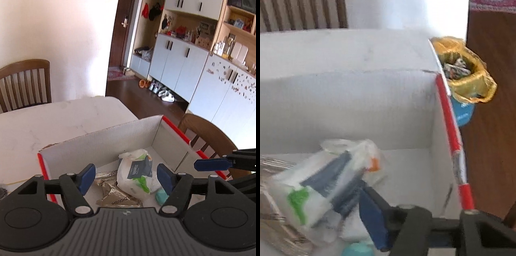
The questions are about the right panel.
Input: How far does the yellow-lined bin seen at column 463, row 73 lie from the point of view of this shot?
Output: Around 1.26 meters.
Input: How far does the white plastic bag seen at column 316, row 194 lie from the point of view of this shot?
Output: Around 0.24 meters.
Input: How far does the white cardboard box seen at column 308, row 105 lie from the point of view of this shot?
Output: Around 0.30 meters.
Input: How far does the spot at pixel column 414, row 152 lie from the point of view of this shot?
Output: Around 0.35 meters.
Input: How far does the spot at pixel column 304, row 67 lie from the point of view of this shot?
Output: Around 0.48 meters.
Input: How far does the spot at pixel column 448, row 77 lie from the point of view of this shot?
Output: Around 1.25 meters.
